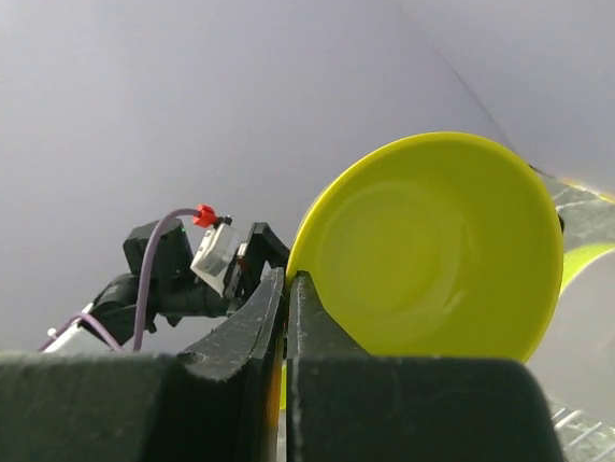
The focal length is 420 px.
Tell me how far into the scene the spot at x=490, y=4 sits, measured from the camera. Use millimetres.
Somewhere near 475 millimetres.

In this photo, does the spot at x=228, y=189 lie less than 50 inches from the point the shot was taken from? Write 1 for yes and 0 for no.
1

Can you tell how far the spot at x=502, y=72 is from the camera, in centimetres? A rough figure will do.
About 59 centimetres.

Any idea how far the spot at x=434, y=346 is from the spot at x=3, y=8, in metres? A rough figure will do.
The distance is about 0.81 metres.

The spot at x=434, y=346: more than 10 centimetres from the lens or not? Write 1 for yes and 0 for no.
1

